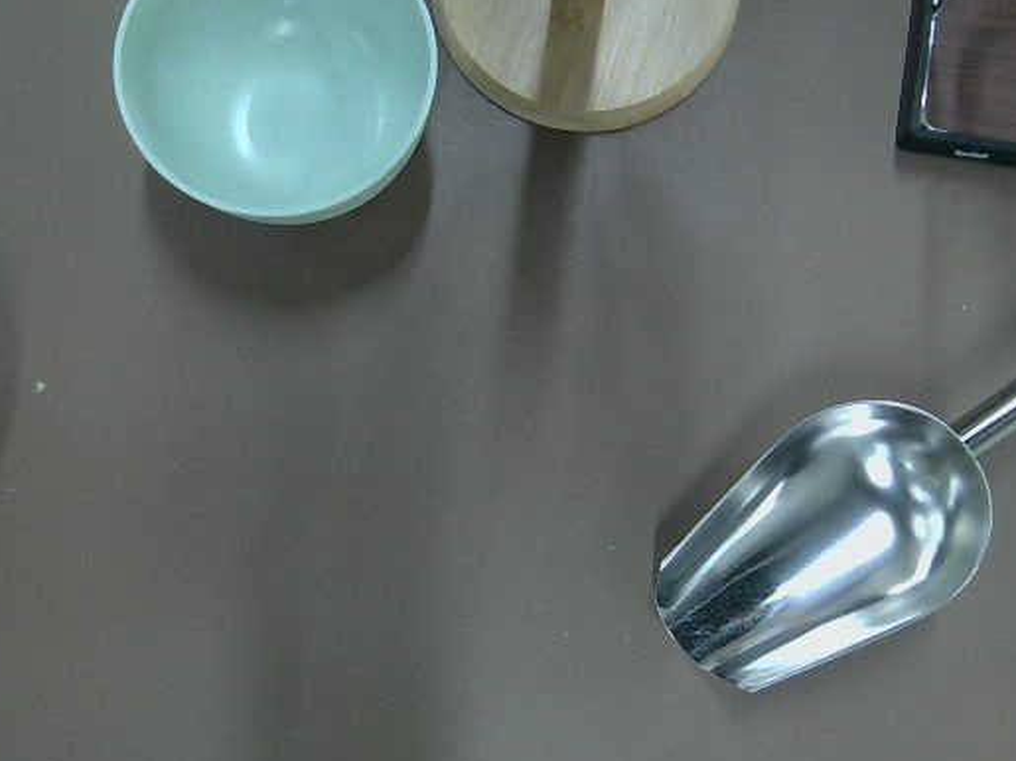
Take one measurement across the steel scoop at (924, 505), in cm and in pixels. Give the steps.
Actual span ≈ 8.6 cm
Endpoints: (874, 400), (963, 586)
Apparent span = √((963 - 874)² + (586 - 400)²) = 206 px
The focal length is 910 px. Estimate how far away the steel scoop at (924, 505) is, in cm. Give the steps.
Distance from the camera = focal length · actual span / apparent span = 910 · 8.6 / 206 = 38.0 cm
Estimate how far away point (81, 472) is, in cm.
42.0
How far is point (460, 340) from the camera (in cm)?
43.0
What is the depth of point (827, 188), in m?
0.44
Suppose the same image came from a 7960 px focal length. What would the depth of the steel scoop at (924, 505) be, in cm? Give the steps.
Distance from the camera = focal length · actual span / apparent span = 7960 · 8.6 / 206 = 332.3 cm
